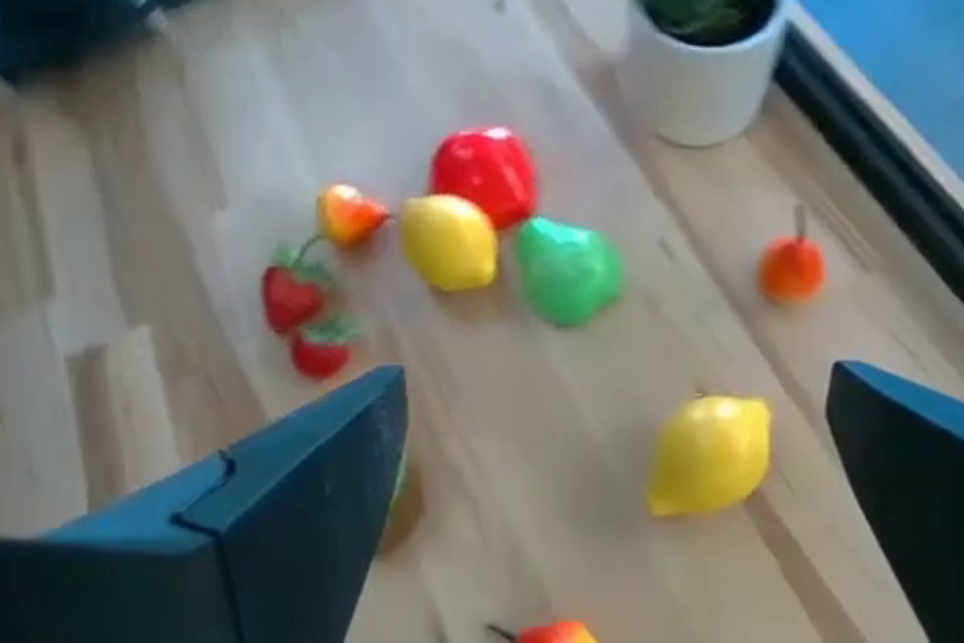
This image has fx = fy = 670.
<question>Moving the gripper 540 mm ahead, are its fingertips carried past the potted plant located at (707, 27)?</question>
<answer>yep</answer>
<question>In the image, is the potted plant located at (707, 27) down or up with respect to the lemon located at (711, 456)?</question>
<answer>up</answer>
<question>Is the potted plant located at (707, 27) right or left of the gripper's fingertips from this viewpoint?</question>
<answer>right</answer>
